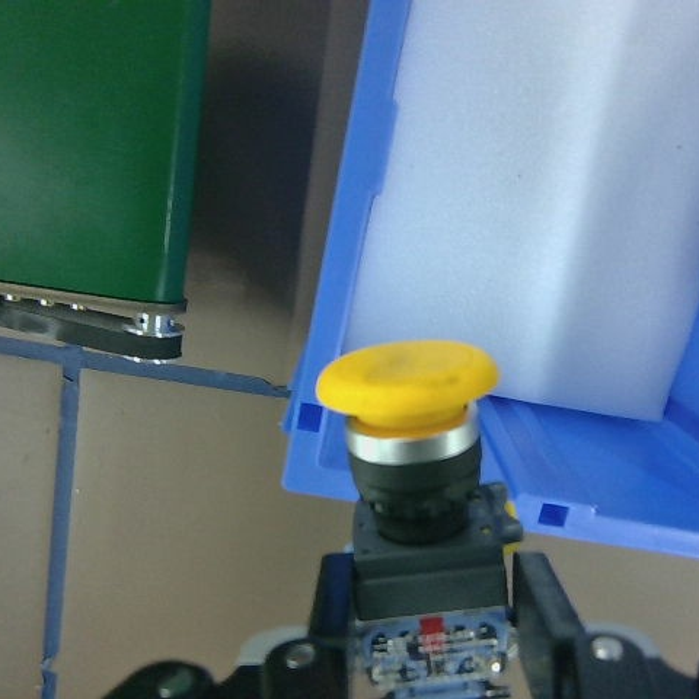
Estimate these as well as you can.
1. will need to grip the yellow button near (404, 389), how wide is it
Close to 40 millimetres.
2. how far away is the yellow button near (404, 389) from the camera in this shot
It's roughly 144 millimetres from the lens.
